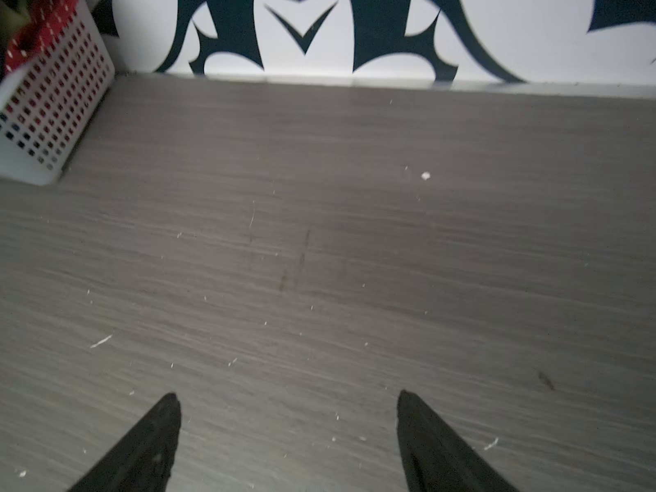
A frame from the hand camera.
**Tell me the distance from the viewpoint to the spot at pixel (x=616, y=335).**
It's 9.2in away.

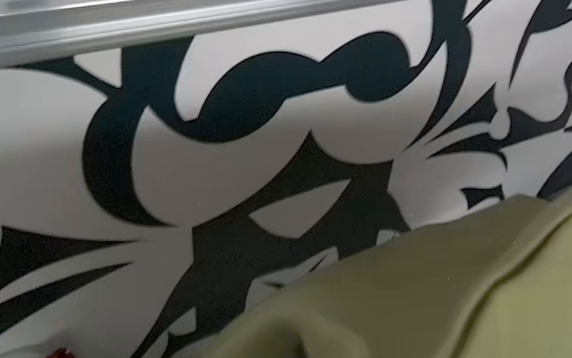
**Tell me the distance from the viewpoint to the spot at pixel (x=418, y=50).**
It's 18.4in away.

